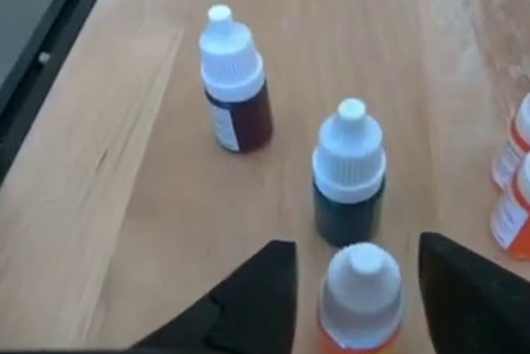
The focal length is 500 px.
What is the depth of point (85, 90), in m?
0.179
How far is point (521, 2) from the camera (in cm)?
19.9
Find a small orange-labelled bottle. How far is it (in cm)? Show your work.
Position in the image: (361, 295)
Edge pixels: (319, 311), (402, 311)
Size in the image = 402 - 319 = 83 px
Physical size ~ 1.6 cm
Distance = focal length * physical size / size in the image = 500 * 1.6 / 83 = 9.6 cm
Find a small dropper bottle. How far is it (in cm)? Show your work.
Position in the image: (234, 79)
Edge pixels: (204, 83), (264, 72)
Size in the image = sqrt((264 - 204)**2 + (83 - 72)**2) = 61 px
Physical size ~ 1.7 cm
Distance = focal length * physical size / size in the image = 500 * 1.7 / 61 = 13.9 cm
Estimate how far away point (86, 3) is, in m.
0.211
